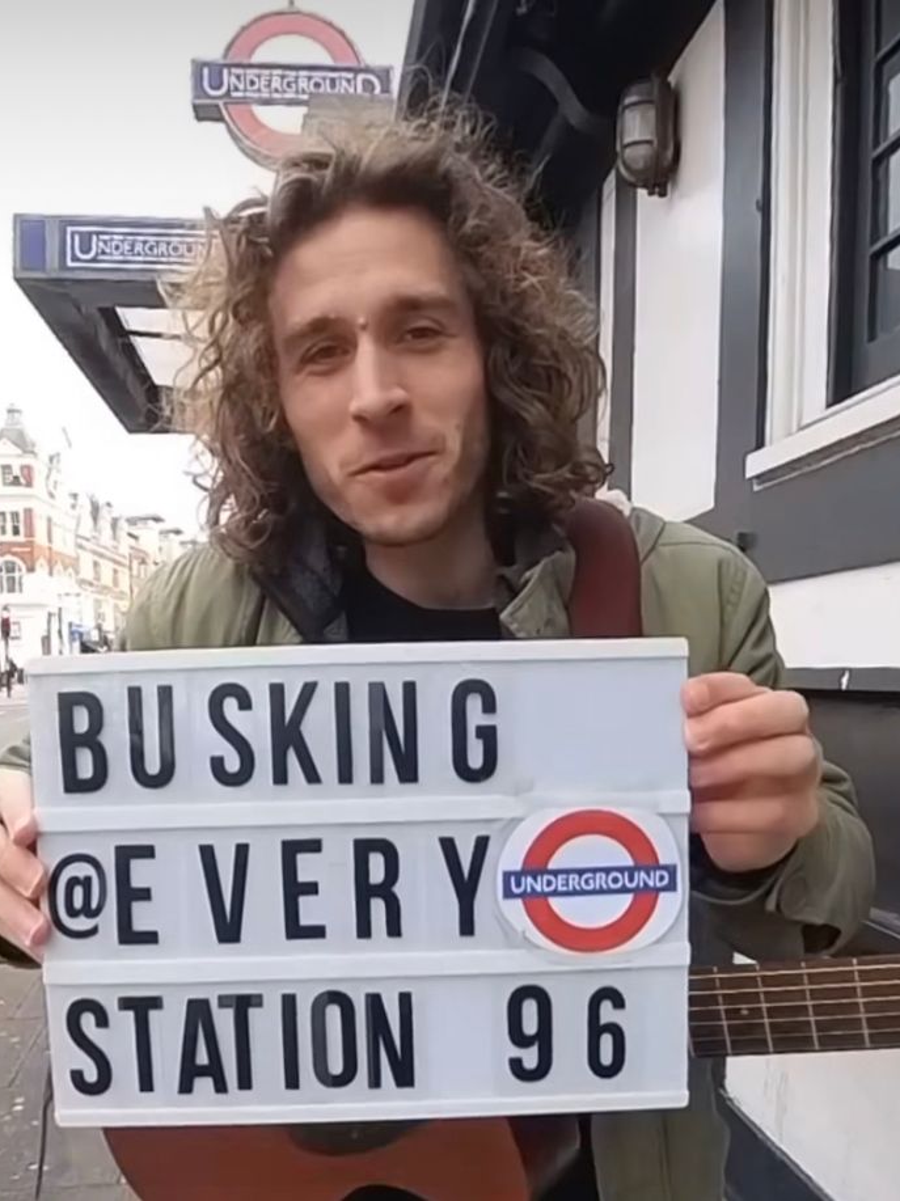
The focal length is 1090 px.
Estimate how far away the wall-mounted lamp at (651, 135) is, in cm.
317.2
